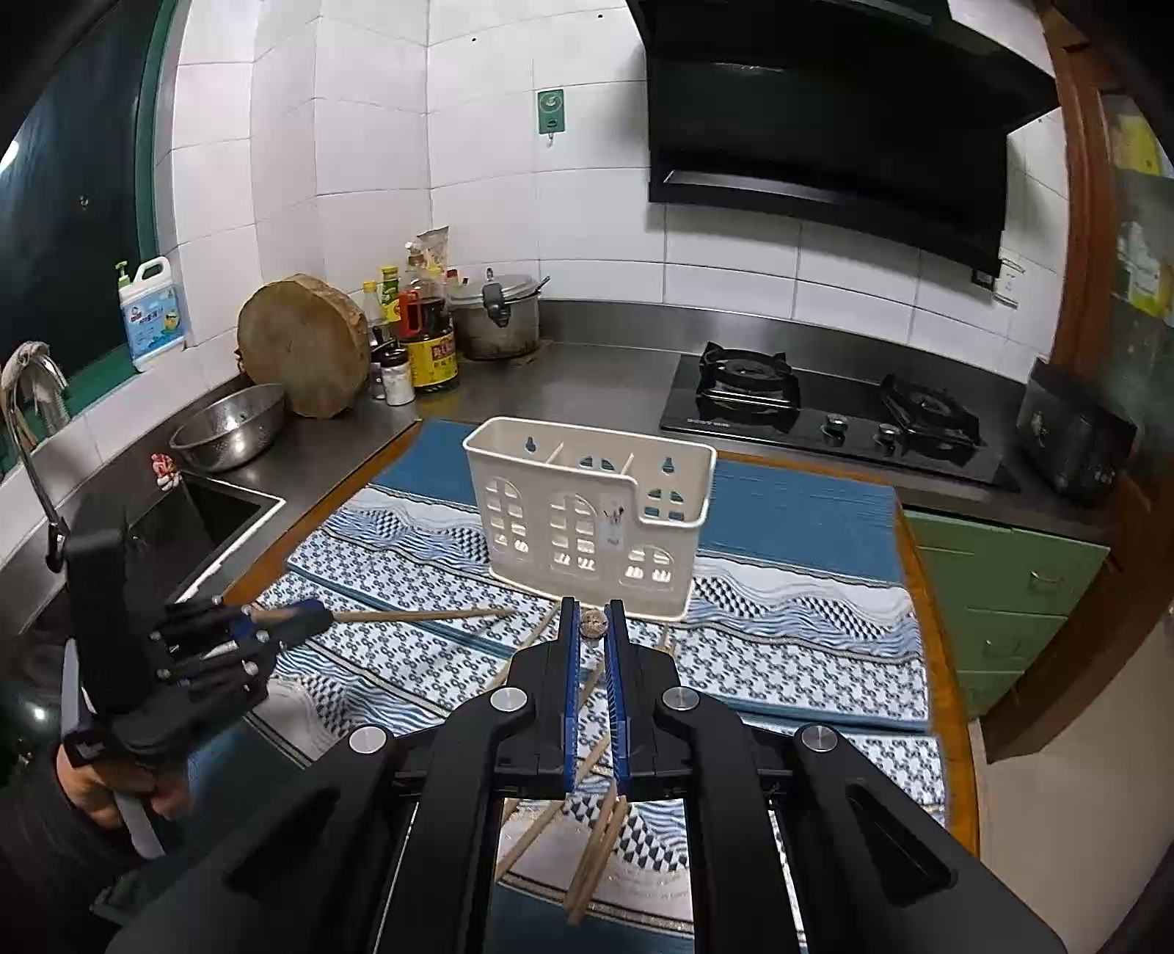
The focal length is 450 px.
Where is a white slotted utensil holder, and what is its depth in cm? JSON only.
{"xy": [590, 514], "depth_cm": 33.7}
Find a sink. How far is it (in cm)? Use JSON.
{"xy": [205, 514], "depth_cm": 59.8}
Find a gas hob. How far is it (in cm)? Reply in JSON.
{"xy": [828, 419], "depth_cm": 71.2}
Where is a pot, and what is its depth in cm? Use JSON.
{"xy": [499, 316], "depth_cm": 84.8}
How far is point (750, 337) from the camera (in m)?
1.01
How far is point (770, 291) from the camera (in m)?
0.95
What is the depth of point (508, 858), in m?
0.22
